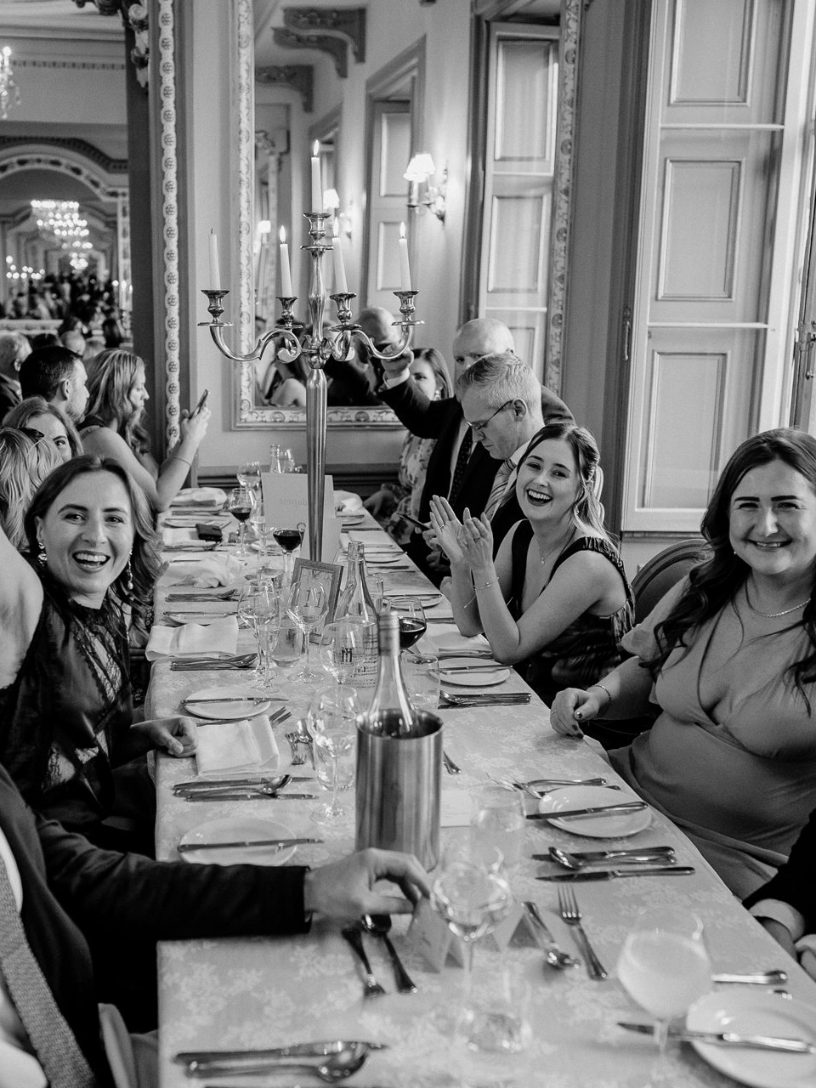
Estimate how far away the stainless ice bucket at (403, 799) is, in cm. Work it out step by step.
Opposite edges: (430, 713), (427, 871)
Real size across the view ~ 19.7 cm
Size in pixels = sqrt((430 - 427)**2 + (871 - 713)**2) = 158 px
Focal length ~ 1110 px
Depth = focal length * real size / size in pixels = 1110 * 19.7 / 158 = 138.4 cm
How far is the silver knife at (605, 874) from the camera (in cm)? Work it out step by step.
Opposite edges: (536, 878), (694, 867)
Real size across the view ~ 20.8 cm
Size in pixels = sqrt((694 - 536)**2 + (878 - 867)**2) = 158 px
Depth = focal length * real size / size in pixels = 1110 * 20.8 / 158 = 146.1 cm
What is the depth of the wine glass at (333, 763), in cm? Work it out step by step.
Opposite edges: (332, 686), (332, 825)
Real size across the view ~ 22.0 cm
Size in pixels = 825 - 686 = 139 px
Depth = focal length * real size / size in pixels = 1110 * 22.0 / 139 = 175.7 cm
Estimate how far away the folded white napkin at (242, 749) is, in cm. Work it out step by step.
Opposite edges: (195, 754), (288, 749)
Real size across the view ~ 15.7 cm
Size in pixels = sqrt((288 - 195)**2 + (754 - 749)**2) = 93 px
Depth = focal length * real size / size in pixels = 1110 * 15.7 / 93 = 187.4 cm
